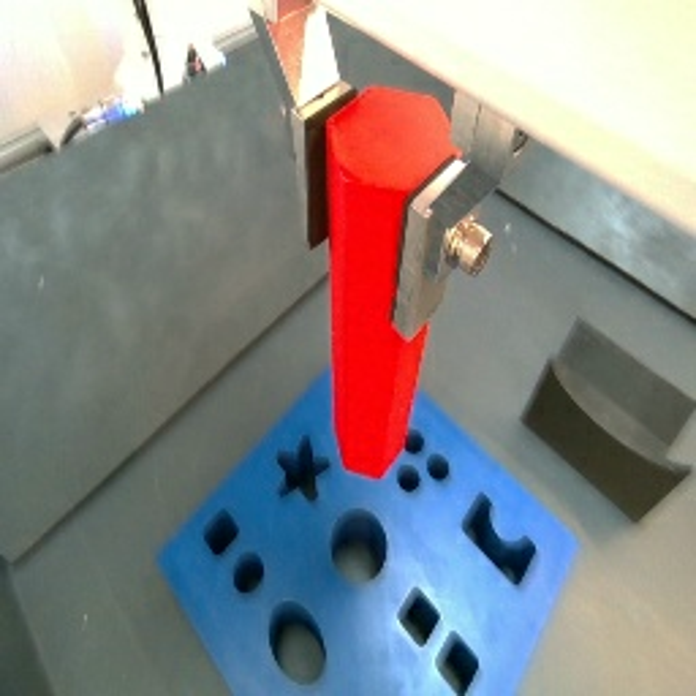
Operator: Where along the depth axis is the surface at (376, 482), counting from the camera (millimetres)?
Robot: 352
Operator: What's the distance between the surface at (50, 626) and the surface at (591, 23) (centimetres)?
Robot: 44.2
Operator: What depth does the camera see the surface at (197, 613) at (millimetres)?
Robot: 304
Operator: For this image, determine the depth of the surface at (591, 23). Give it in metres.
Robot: 0.064
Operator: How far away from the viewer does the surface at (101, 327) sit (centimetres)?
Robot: 39.5
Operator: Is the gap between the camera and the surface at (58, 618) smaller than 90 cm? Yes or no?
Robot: yes
